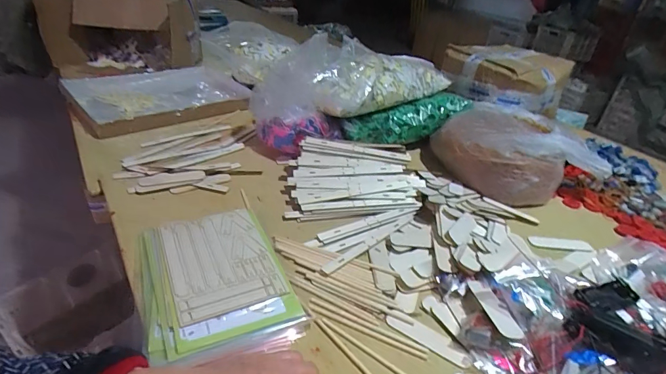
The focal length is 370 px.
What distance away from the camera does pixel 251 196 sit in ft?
2.07

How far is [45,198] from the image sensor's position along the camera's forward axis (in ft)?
5.06

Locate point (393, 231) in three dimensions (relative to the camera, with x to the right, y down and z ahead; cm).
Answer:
(9.6, 7.1, 58.8)

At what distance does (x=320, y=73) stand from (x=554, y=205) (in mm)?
542

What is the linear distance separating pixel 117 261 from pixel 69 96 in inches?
23.28

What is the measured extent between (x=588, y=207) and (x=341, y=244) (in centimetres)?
52.5

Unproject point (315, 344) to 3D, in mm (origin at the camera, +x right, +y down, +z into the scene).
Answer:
(-20, 176, 412)

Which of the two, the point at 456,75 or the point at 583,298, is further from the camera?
the point at 456,75

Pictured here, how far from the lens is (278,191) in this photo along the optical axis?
65.5cm

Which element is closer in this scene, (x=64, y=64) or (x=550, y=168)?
(x=550, y=168)

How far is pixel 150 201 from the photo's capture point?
1.977 ft

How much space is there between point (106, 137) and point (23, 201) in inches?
43.80

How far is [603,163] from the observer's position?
70.6 centimetres

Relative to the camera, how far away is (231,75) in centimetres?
114.1

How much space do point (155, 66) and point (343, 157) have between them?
31.46 inches

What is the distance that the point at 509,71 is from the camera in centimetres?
89.4

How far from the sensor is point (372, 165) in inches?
26.34

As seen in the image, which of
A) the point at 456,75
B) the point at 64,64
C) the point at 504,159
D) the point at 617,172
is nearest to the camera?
the point at 504,159

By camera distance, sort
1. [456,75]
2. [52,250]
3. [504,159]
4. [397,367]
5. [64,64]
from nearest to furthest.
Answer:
[397,367] < [504,159] < [456,75] < [64,64] < [52,250]

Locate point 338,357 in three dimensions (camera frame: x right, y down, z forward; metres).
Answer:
(0.006, 0.187, 0.404)

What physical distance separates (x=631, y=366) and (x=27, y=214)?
6.176 feet

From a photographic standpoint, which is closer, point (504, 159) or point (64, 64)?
point (504, 159)

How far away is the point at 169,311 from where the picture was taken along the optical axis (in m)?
0.41
